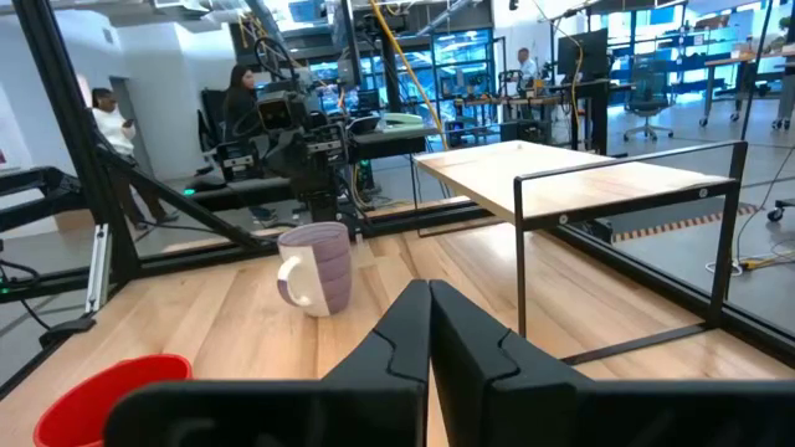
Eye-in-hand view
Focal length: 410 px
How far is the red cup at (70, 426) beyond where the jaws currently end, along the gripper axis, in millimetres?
About 102 millimetres.
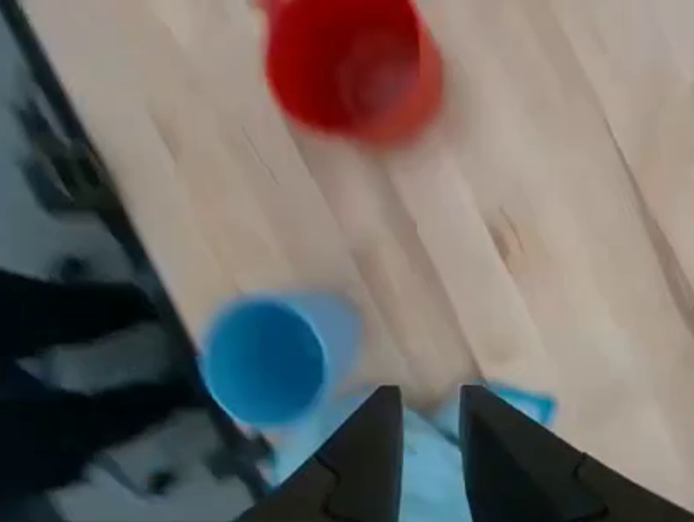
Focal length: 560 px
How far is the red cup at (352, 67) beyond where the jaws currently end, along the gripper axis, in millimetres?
About 299 millimetres.
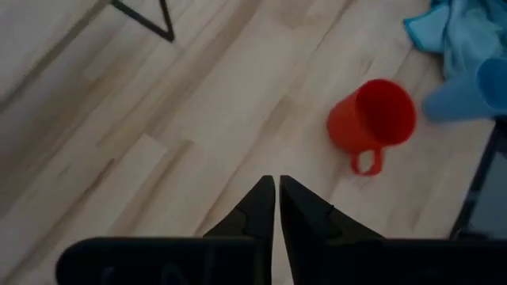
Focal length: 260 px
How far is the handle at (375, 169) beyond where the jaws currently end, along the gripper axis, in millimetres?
About 186 millimetres.
